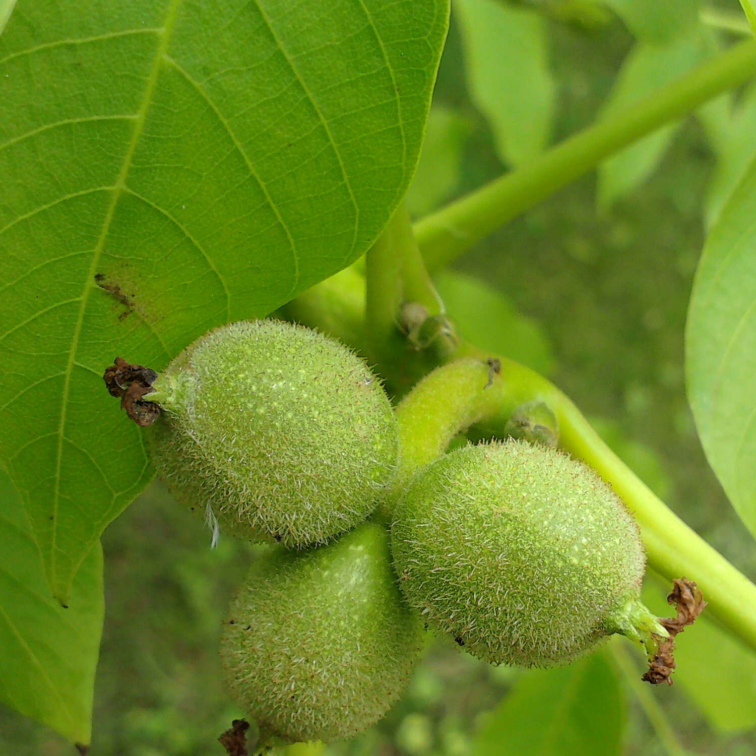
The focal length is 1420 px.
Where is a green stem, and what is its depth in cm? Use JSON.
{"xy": [580, 155], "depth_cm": 18.1}
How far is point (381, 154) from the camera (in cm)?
12.0
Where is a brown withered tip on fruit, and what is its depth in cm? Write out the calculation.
Location: (674, 626)
Endpoints: (653, 684), (692, 582)
Apparent size = √((692 − 653)² + (684 − 582)²) = 109 px
Physical size ≈ 1.0 cm
Distance = focal length × physical size ÷ apparent size = 1420 × 1.0 ÷ 109 = 13.0 cm
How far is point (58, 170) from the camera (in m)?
0.12
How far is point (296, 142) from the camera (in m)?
0.12
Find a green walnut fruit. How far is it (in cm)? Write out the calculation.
Location: (520, 554)
Endpoints: (399, 502), (665, 634)
Apparent size = √((665 − 399)² + (634 − 502)²) = 297 px
Physical size ≈ 2.7 cm
Distance = focal length × physical size ÷ apparent size = 1420 × 2.7 ÷ 297 = 12.9 cm
